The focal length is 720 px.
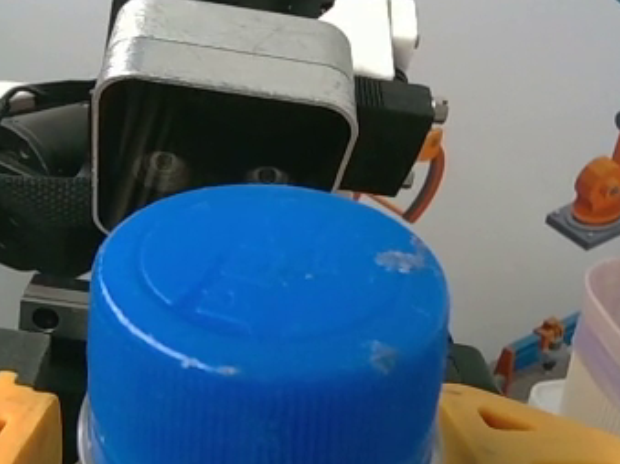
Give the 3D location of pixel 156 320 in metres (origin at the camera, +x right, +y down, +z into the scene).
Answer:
(-0.014, 0.008, 0.065)

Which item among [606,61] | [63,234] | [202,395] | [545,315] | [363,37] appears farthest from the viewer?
[545,315]

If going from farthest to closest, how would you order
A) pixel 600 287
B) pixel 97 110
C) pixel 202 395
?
pixel 600 287
pixel 97 110
pixel 202 395

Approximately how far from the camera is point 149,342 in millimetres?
63

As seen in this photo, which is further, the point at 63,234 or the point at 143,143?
the point at 63,234

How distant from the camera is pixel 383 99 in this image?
125mm

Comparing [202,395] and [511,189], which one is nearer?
[202,395]

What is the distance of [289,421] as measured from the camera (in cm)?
6.3

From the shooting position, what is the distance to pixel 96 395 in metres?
0.071

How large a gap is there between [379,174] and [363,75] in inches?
0.72

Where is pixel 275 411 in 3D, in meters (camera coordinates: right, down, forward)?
(-0.003, 0.015, 0.062)

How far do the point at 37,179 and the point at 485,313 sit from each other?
758 millimetres

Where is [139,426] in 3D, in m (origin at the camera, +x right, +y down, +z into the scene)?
(-0.016, 0.018, 0.066)

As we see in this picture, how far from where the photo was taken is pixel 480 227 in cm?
85.1

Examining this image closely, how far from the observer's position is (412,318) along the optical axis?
6.9cm

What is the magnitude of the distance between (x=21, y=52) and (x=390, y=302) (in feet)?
2.160

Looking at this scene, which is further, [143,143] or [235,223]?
[143,143]

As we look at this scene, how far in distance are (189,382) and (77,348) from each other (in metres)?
0.100

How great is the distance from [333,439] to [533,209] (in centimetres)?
83.1

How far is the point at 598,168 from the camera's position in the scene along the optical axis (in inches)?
33.46

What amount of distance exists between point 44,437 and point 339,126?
60 millimetres

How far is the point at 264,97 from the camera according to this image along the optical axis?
106 millimetres

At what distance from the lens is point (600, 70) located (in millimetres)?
792
